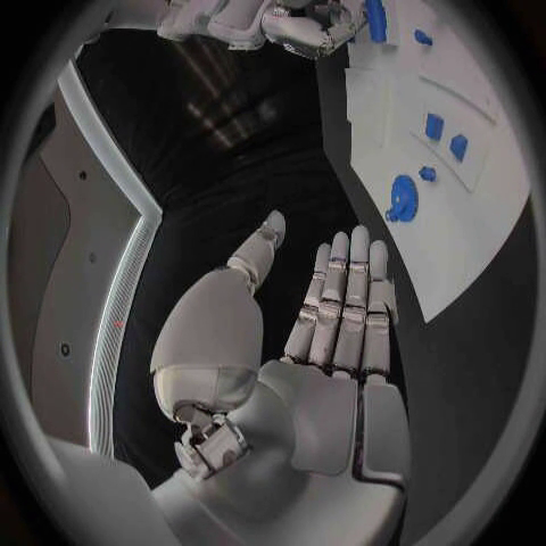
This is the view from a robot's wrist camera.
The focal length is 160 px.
Need depth of the spot at pixel x=176, y=143 from the camera. Answer in millimetres.
961 mm

Report the depth value at the spot at pixel x=171, y=266. Answer in millimetres.
1108 mm

For this image, is the spot at pixel x=264, y=302 less than 500 mm away from the camera? True or false?
false

From the camera, how far is the spot at pixel x=302, y=223 in millimetres?
791 mm

What depth would a depth sensor at the camera report for the spot at pixel x=282, y=162 in millimetres?
1024 mm

